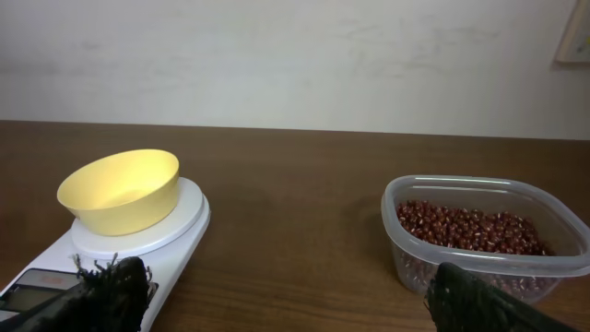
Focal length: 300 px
What's the distance to the point at (475, 159) from the camera position (centimetres)? -> 50.5 cm
Is the distance from the camera to the red-brown beans near (466, 229) greater than the distance to the point at (245, 88)? (yes/no) -> no
Tell me how much more distant the point at (218, 40) is than the point at (426, 251). Use centimetres. -> 33.8 cm
For this image, is the camera closer to the point at (506, 285) or not, when compared with the point at (393, 52)? (yes/no) -> yes
Depth to the point at (490, 282), please. Use centimetres. -> 23.2 cm
